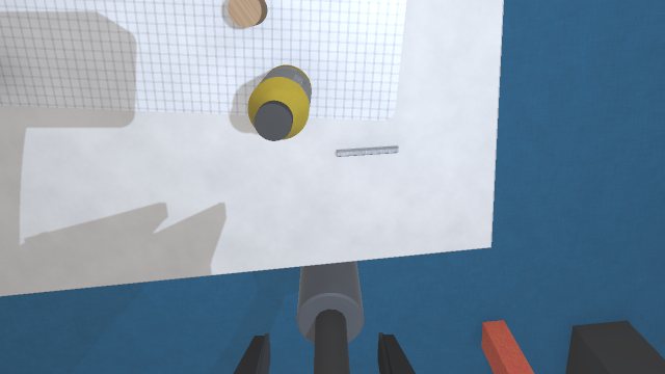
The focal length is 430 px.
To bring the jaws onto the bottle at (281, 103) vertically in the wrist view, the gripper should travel 2.6 cm up.
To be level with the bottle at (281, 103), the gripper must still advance 23.6 cm.
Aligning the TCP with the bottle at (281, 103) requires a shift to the left.
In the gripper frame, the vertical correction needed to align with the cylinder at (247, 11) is 9.3 cm up.
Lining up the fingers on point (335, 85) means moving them 1.2 cm to the right and 1.9 cm up.
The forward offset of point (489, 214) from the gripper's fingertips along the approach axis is 37.3 cm.
